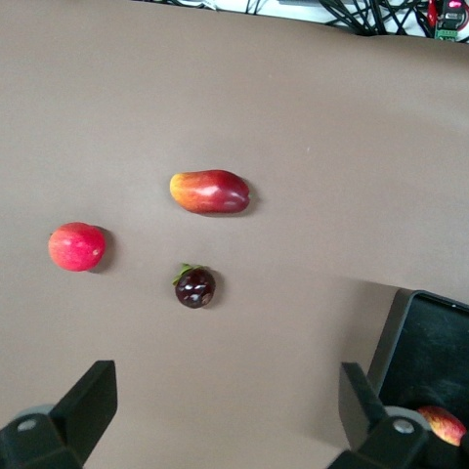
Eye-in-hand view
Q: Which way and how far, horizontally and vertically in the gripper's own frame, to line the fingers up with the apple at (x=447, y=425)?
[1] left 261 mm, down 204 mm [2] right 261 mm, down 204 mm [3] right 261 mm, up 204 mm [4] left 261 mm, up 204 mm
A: [2] right 261 mm, down 204 mm
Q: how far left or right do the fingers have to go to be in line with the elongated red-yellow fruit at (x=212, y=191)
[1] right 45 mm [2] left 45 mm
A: [2] left 45 mm
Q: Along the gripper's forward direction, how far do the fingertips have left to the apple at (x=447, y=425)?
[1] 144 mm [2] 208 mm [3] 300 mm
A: [3] 300 mm
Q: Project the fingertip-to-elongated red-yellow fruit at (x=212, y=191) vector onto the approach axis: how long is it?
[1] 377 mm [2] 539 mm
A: [1] 377 mm
